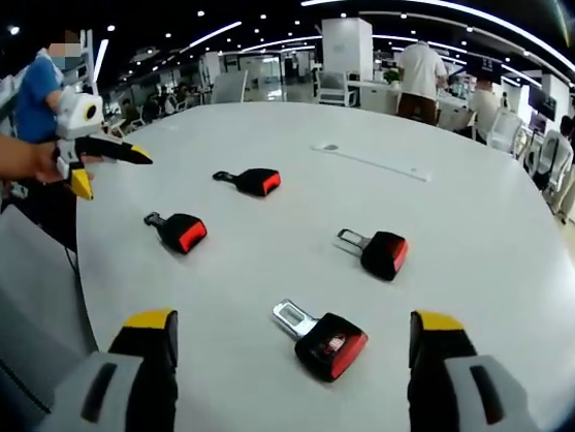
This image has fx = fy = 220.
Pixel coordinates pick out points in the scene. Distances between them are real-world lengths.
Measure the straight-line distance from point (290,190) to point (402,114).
Best guess: 268 cm.
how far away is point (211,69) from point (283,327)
Roughly 738 cm in a straight line.
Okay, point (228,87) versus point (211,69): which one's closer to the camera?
That would be point (228,87).
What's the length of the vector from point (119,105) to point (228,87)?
My estimate is 603 cm.
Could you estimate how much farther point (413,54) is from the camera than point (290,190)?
by 133 cm
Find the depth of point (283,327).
Around 19 cm.
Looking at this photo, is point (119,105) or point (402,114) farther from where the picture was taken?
Point (119,105) is farther.
